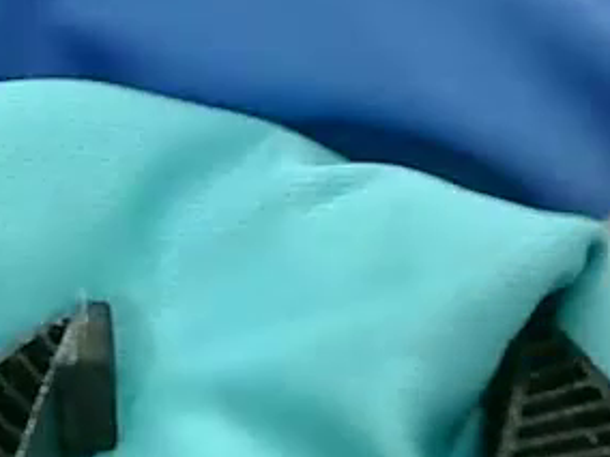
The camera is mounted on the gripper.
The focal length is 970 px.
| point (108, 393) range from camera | 4.8 in |
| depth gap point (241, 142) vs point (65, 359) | 0.9 in |
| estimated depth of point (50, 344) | 4.8 in |
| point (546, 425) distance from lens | 4.3 in |
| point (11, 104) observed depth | 5.2 in |
